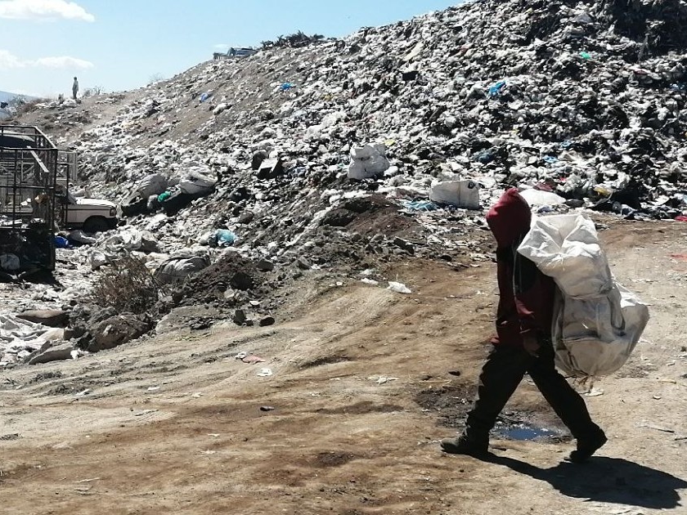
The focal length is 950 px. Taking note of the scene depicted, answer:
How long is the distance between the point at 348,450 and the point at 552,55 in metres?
15.7

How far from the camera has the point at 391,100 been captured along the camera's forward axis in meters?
19.8

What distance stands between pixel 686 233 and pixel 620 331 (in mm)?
7973

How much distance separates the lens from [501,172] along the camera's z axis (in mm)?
14575

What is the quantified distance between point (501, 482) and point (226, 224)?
12.6 metres

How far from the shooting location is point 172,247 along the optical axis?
16.1 meters

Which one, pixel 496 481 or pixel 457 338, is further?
pixel 457 338

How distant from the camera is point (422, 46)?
22.2 m

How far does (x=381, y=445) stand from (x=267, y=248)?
7.78 meters

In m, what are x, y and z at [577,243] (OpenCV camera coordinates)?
(0.99, -0.06, 4.05)

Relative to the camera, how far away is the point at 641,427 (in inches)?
190

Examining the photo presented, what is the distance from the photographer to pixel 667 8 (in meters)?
19.5

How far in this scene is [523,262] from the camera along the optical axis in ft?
13.5

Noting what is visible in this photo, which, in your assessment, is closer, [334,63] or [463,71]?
[463,71]

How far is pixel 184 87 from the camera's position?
32681 mm

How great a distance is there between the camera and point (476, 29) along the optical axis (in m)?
21.7

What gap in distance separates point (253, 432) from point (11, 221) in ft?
37.1

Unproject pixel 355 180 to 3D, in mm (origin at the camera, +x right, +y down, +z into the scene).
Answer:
(180, -1178, 14463)

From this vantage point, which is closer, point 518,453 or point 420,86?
point 518,453

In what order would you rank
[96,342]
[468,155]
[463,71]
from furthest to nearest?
[463,71]
[468,155]
[96,342]

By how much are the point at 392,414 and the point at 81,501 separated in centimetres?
197

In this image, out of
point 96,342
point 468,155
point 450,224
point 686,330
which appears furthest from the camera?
point 468,155

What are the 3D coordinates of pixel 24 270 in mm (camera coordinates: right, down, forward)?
(-4882, 194, 14378)
